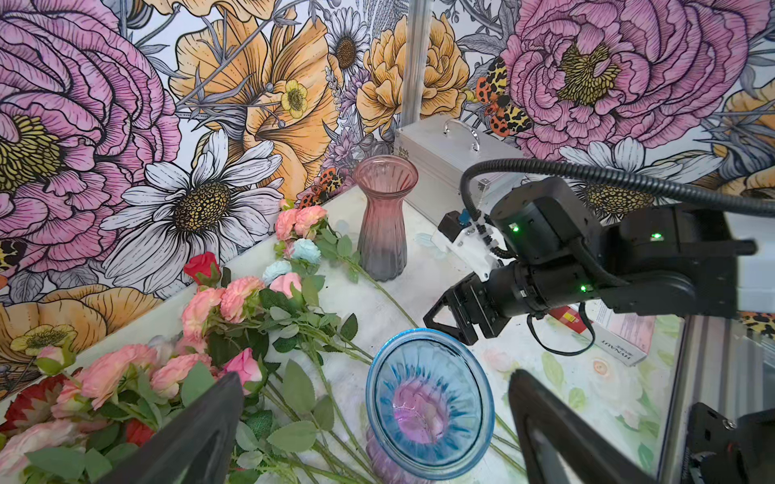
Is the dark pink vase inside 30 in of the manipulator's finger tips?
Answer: yes
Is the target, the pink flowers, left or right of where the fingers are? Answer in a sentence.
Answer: The answer is left.
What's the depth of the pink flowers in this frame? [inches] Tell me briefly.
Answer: Looks like 16.6 in.
